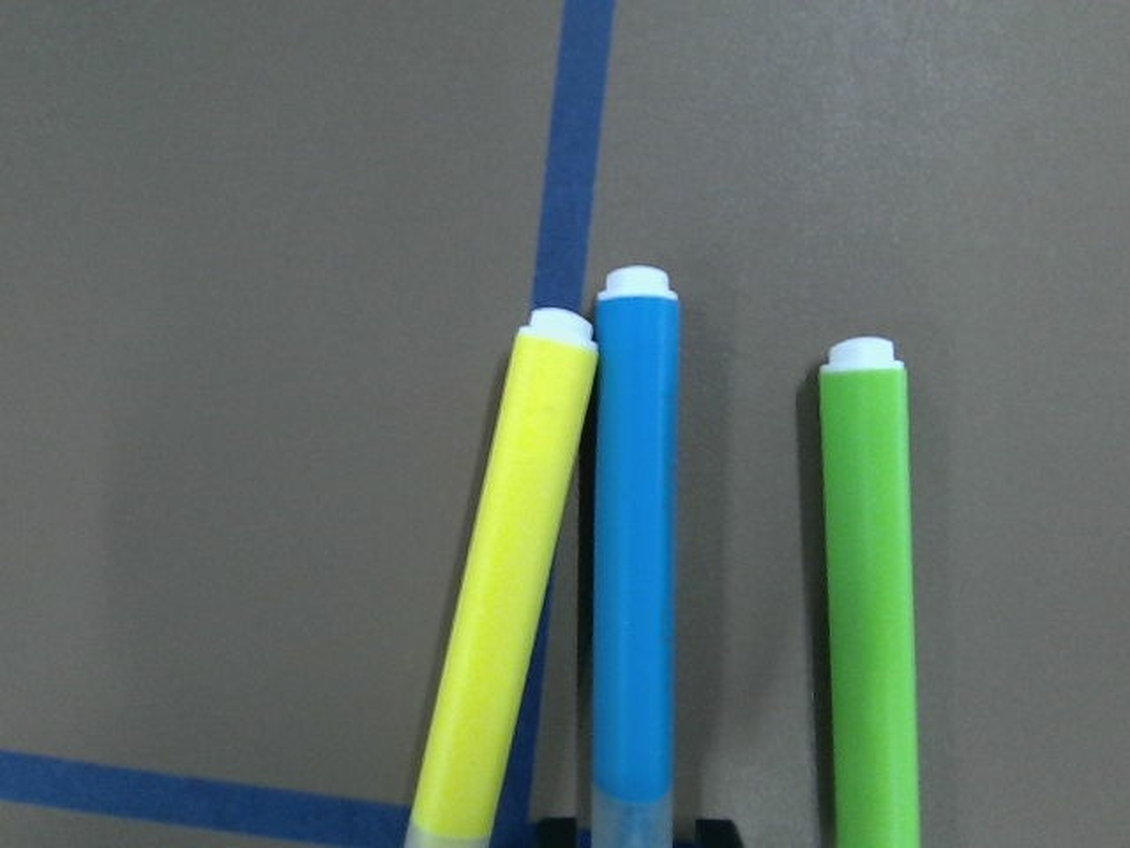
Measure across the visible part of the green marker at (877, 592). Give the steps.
Actual size: about 1.4 cm
Endpoints: (829, 594), (912, 591)
Size in pixels = sqrt((912 - 829)^2 + (594 - 591)^2) = 83 px
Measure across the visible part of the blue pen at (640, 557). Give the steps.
Actual size: about 1.4 cm
Endpoints: (596, 557), (674, 557)
Size in pixels = 674 - 596 = 78 px
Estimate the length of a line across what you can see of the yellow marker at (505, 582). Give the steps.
Actual size: about 1.5 cm
Endpoints: (465, 574), (544, 591)
Size in pixels = sqrt((544 - 465)^2 + (591 - 574)^2) = 81 px
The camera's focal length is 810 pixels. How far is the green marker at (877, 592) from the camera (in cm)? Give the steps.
Depth = focal length * actual size / size in pixels = 810 * 1.4 / 83 = 13.7 cm
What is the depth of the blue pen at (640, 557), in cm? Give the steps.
Depth = focal length * actual size / size in pixels = 810 * 1.4 / 78 = 14.5 cm
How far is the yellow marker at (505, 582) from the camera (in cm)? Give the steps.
Depth = focal length * actual size / size in pixels = 810 * 1.5 / 81 = 15.0 cm
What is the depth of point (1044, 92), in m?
0.156
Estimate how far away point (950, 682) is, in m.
0.156
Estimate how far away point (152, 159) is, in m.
0.158
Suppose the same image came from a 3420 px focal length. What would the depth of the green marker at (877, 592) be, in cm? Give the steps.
Depth = focal length * actual size / size in pixels = 3420 * 1.4 / 83 = 57.7 cm
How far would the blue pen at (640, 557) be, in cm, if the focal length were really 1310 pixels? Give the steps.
Depth = focal length * actual size / size in pixels = 1310 * 1.4 / 78 = 23.5 cm
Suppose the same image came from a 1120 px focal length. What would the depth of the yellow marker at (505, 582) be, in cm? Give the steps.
Depth = focal length * actual size / size in pixels = 1120 * 1.5 / 81 = 20.7 cm
